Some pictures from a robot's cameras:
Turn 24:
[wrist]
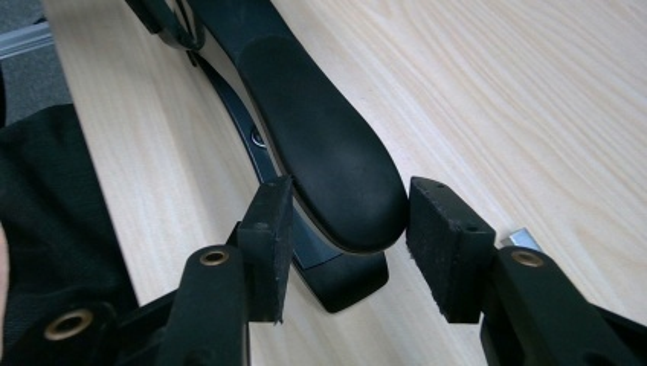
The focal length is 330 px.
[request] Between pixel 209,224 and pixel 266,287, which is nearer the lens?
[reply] pixel 266,287
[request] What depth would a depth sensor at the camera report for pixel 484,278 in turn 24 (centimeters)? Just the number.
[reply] 7.4
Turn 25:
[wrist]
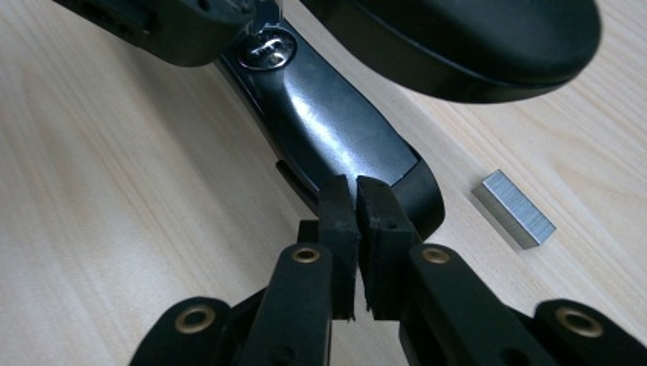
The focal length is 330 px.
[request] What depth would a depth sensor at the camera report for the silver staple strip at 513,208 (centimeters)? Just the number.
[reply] 14.0
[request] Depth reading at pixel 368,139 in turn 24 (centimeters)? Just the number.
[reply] 11.8
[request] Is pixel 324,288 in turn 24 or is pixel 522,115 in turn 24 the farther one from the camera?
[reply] pixel 522,115 in turn 24
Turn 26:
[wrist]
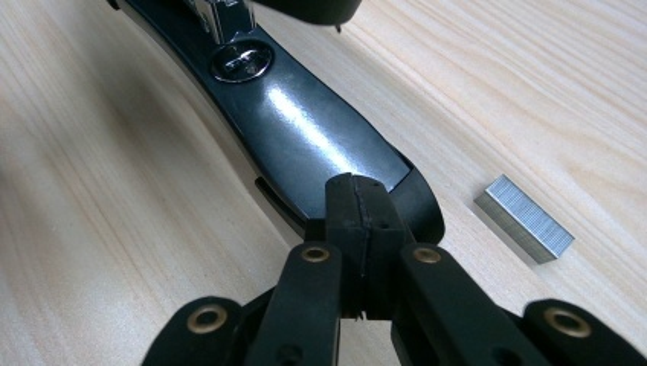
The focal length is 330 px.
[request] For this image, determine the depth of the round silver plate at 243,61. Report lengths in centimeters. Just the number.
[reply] 14.1
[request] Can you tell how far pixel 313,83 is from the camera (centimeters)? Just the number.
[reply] 13.9
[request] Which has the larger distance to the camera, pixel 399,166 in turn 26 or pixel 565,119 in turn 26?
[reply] pixel 565,119 in turn 26
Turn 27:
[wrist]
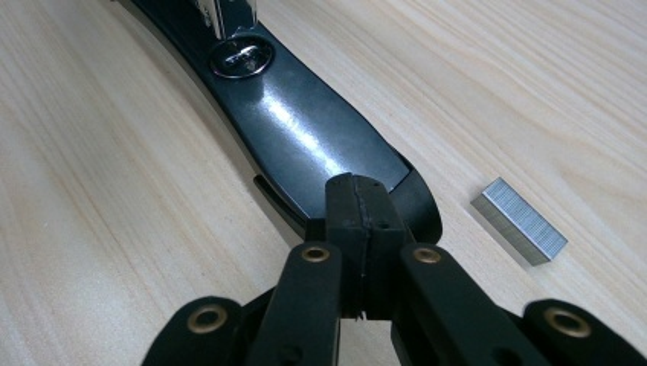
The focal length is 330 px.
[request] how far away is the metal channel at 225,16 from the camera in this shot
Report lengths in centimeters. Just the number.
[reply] 11.9
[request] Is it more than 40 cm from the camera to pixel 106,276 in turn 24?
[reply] nope
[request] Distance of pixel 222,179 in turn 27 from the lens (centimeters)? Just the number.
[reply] 13.3
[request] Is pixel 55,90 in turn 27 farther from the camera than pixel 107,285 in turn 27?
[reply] yep
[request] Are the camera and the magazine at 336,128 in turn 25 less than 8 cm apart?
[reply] nope
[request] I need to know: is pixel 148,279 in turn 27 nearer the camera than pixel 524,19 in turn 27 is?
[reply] yep
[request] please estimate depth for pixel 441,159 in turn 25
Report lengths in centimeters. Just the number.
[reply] 15.7
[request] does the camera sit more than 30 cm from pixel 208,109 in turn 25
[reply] nope
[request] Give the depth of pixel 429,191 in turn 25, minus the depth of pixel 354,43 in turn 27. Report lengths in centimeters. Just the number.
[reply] -3.7
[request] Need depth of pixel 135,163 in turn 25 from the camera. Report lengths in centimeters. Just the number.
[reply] 14.1
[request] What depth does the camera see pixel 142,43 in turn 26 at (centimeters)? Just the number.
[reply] 16.5
